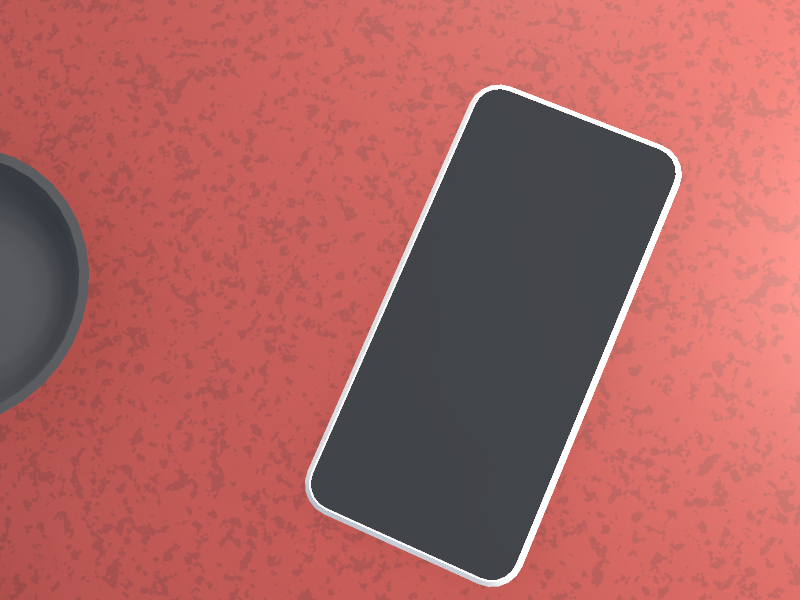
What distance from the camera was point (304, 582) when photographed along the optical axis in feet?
1.110

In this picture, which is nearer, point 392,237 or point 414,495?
point 414,495

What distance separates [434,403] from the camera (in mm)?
336

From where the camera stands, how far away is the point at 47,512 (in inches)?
13.69

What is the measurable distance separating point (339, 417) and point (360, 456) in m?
0.013

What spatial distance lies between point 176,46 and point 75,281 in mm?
86

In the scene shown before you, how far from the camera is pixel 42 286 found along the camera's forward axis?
35.5 cm

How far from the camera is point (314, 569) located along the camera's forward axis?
1.111ft

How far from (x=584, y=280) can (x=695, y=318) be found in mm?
37

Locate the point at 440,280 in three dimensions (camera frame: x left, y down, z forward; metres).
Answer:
(-0.012, -0.006, 0.342)

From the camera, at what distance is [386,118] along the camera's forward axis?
1.180ft

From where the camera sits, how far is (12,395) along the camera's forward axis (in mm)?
330

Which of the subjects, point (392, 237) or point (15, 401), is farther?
point (392, 237)

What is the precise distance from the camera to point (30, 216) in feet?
1.162

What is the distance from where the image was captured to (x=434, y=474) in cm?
33.2

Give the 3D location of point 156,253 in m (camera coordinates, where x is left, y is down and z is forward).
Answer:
(0.078, -0.015, 0.358)

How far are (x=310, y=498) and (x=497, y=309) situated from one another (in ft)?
0.262

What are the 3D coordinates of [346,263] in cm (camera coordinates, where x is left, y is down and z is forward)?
(1.7, -1.2, 35.3)

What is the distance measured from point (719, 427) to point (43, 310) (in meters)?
0.213

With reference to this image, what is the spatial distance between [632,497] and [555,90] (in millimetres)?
129
